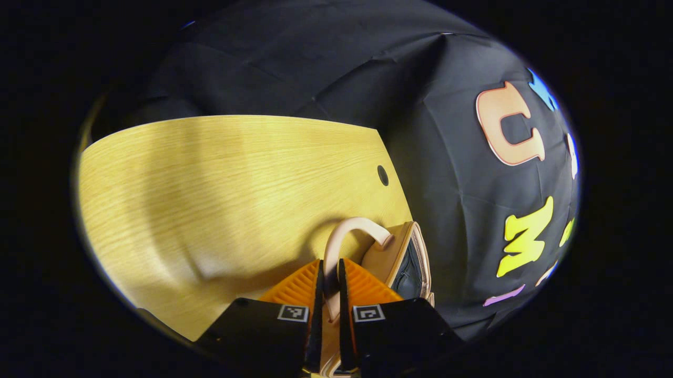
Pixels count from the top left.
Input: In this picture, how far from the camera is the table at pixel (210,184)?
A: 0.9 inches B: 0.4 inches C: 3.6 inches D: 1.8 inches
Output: C
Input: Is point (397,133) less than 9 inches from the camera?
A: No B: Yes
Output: A
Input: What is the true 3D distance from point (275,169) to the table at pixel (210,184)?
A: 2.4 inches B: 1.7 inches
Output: A
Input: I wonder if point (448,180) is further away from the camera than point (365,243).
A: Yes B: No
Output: A
